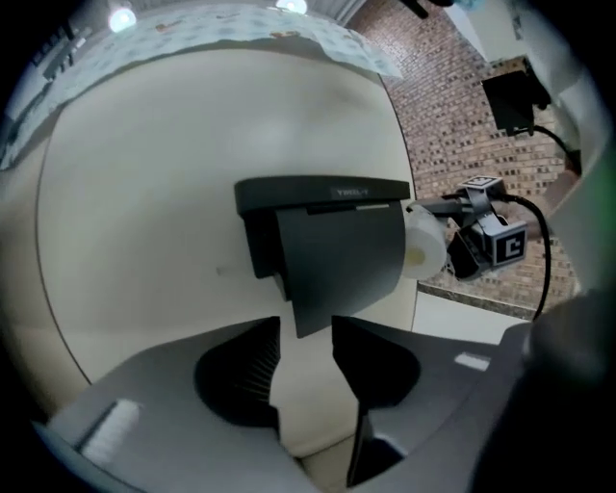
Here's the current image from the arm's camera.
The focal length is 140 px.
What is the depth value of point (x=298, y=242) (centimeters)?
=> Somewhere near 9.1 centimeters.
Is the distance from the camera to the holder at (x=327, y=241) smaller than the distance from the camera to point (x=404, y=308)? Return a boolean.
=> true
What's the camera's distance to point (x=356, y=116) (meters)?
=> Its depth is about 0.230 meters.
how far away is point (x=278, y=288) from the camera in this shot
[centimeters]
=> Maybe 18.1 centimeters.
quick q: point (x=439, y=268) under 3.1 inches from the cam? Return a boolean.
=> false
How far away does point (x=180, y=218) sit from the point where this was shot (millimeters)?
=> Depth: 140 millimeters.
